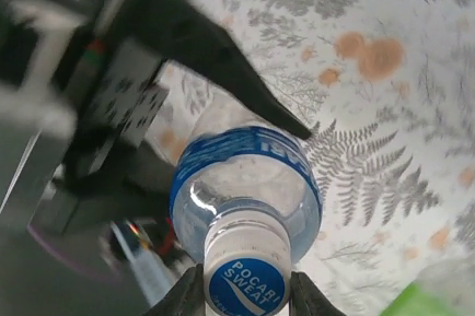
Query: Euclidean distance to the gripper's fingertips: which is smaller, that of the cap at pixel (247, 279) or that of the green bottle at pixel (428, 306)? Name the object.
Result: the cap
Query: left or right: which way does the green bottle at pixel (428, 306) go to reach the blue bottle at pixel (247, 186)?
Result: left
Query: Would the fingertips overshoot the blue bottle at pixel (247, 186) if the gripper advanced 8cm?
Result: yes
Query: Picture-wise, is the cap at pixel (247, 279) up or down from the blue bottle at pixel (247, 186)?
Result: down
